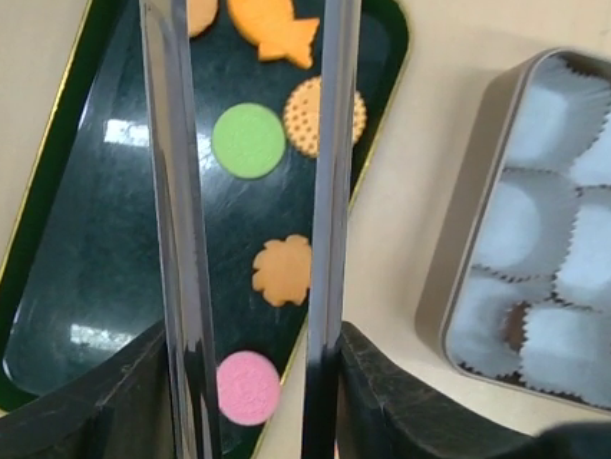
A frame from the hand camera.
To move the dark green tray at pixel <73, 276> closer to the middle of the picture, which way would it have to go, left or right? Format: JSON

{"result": "right"}

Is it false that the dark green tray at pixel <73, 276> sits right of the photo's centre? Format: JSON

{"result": "yes"}

